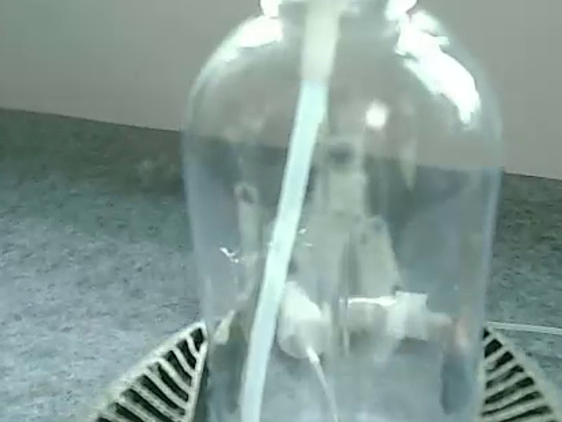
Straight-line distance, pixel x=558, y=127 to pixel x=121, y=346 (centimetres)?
33.1 centimetres
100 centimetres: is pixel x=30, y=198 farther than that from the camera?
no
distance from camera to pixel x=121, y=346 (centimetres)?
31.6 centimetres
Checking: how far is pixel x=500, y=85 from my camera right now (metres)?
0.434 metres
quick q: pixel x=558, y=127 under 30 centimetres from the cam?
no
